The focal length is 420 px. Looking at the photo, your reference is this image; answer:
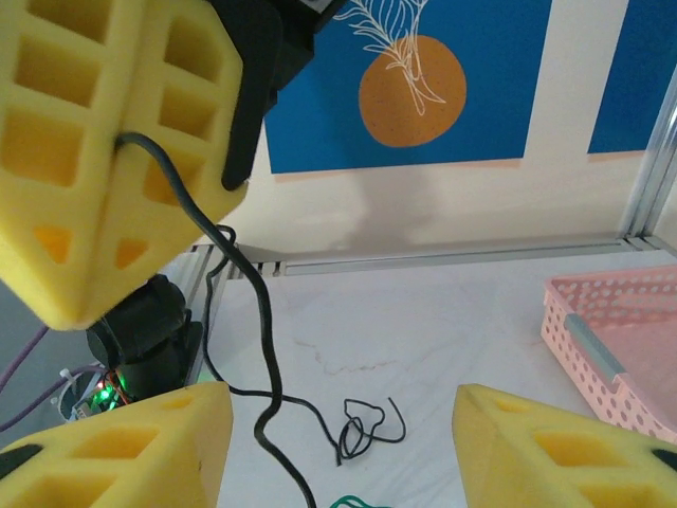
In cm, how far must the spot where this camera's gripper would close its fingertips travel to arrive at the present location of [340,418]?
36.2

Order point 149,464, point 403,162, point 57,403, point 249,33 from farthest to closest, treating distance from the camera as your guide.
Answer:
point 403,162 > point 57,403 > point 249,33 > point 149,464

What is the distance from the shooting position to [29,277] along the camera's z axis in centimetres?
6.5

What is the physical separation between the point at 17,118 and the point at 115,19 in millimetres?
22

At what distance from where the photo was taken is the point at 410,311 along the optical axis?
566 mm

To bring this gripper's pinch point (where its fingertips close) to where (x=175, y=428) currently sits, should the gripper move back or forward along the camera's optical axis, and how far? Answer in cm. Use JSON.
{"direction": "back", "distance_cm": 2.4}

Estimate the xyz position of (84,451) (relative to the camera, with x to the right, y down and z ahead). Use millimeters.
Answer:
(-40, 31, 65)

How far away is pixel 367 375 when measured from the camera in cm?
47.7

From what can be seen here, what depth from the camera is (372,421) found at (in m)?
0.42

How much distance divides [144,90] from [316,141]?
59.8 centimetres

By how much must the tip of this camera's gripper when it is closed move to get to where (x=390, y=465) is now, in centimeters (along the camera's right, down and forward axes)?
(4.9, 16.3, 29.0)

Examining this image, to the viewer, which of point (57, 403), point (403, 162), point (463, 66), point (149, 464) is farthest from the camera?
point (403, 162)

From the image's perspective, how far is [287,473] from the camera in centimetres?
38.1

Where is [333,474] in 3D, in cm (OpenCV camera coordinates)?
(-0.2, 20.2, 37.9)

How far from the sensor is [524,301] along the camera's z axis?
57.1 cm

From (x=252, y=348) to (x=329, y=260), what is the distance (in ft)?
0.80

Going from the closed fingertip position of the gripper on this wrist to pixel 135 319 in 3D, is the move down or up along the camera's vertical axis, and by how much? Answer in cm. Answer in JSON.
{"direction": "down", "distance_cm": 2.7}

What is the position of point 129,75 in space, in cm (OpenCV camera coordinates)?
(-3.4, -3.0, 6.9)

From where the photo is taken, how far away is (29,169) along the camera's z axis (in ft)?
0.21

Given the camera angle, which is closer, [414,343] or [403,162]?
[414,343]

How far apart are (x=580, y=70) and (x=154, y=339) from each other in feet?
2.23

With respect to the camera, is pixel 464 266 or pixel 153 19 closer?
pixel 153 19

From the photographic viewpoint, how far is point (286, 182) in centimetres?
68.4

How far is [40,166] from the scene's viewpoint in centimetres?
6.6

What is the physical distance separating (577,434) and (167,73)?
0.312 feet

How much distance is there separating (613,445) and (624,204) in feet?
2.72

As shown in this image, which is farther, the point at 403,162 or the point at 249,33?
the point at 403,162
